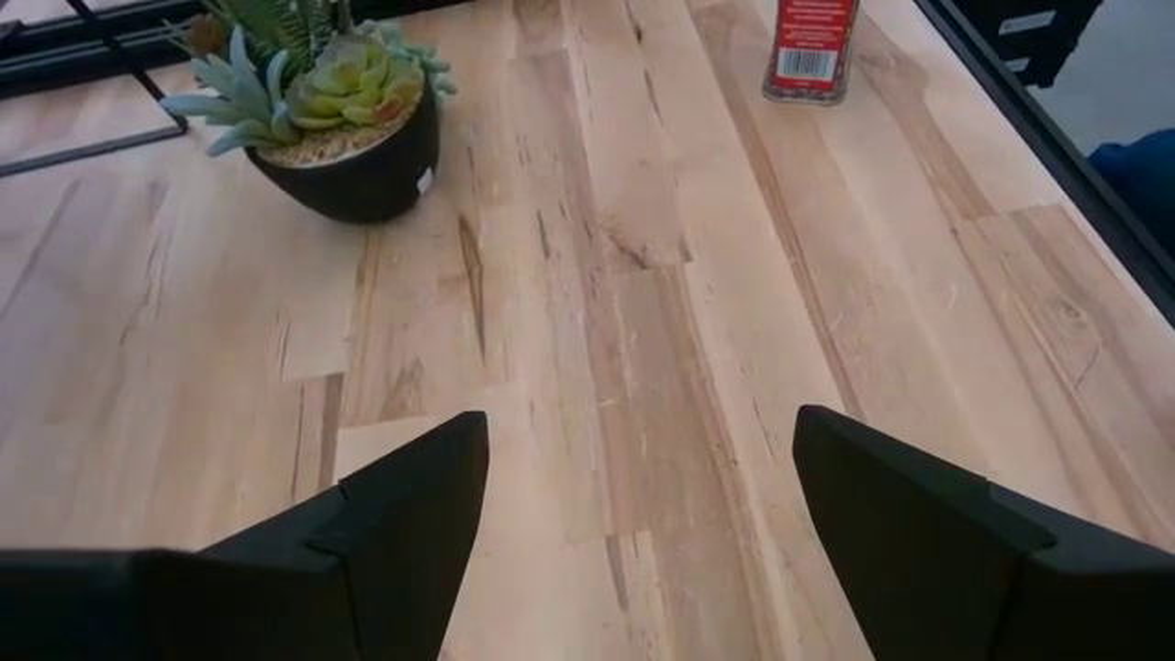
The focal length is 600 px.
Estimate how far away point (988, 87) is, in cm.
33.8
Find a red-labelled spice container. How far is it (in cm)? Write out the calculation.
Location: (814, 26)
Endpoints: (775, 44), (848, 55)
Size in the image = sqrt((848 - 775)**2 + (55 - 44)**2) = 74 px
Real size ~ 3.9 cm
Depth = focal length * real size / size in the image = 600 * 3.9 / 74 = 31.6 cm
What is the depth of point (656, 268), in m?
0.299
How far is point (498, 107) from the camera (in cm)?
38.7
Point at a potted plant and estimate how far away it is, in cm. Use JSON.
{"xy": [324, 101], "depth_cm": 28.0}
